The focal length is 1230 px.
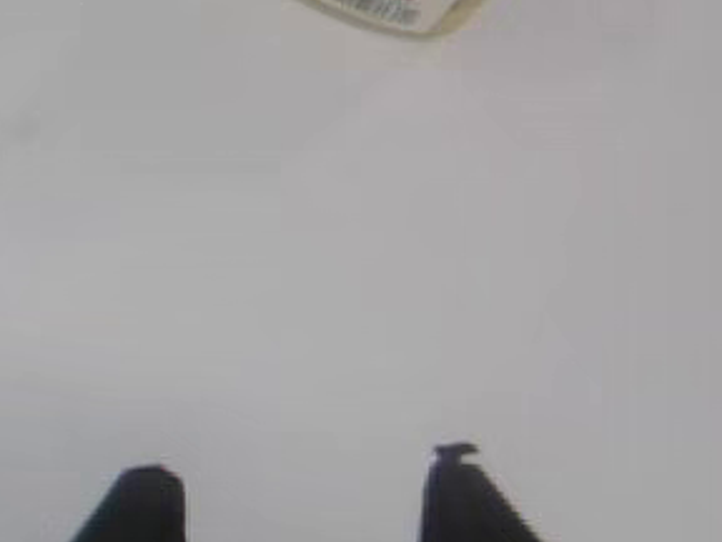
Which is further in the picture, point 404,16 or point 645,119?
point 645,119

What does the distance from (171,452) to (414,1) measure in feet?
0.439

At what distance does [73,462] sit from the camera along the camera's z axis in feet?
1.048

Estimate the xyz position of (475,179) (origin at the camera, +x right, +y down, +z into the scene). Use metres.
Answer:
(0.032, -0.026, 0.348)

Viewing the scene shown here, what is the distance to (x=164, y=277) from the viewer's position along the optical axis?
1.078 feet

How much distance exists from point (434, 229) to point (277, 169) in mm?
47

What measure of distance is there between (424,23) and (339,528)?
0.450 feet

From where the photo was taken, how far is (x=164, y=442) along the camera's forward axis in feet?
1.064

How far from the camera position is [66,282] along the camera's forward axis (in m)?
0.323

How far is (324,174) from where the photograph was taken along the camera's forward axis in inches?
13.38

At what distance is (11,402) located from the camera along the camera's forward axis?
31.8 centimetres

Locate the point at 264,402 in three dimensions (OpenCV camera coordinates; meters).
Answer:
(-0.026, 0.035, 0.331)

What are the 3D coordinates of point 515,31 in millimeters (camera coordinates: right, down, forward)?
(44, -69, 355)

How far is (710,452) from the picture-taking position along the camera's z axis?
1.160ft

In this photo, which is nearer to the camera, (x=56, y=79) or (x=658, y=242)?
(x=56, y=79)

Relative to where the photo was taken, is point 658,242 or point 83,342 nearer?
point 83,342

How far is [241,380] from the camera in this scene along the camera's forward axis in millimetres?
330

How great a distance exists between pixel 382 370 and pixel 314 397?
20mm

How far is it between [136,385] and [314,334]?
0.050 meters

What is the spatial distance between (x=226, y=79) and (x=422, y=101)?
55mm

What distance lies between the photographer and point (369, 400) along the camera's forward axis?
0.336 metres
